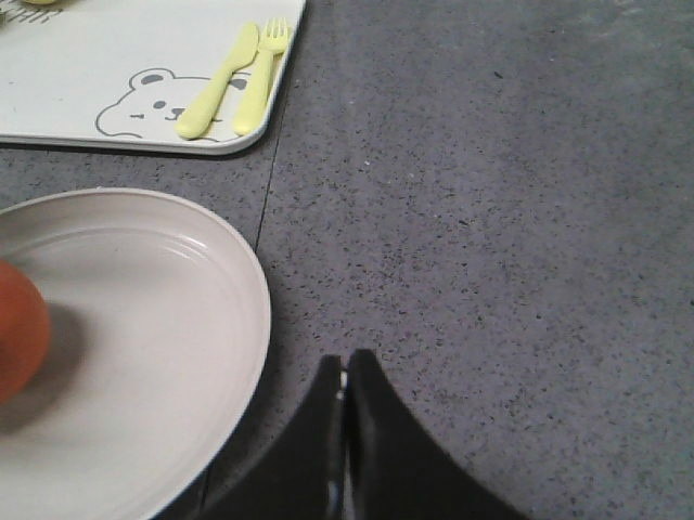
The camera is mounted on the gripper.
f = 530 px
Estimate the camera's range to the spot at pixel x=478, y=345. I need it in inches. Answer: Somewhere near 10.7 in.
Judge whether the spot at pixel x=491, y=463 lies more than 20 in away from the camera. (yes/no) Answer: no
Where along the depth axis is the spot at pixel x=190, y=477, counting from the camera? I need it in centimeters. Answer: About 20.4 cm from the camera.
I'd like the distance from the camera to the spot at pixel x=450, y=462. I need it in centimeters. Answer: Roughly 7.3 cm from the viewpoint.
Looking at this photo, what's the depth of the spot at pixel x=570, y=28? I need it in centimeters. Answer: It's about 50.0 cm away.
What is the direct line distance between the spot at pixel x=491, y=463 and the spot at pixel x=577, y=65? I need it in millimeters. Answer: Close to 358 mm.
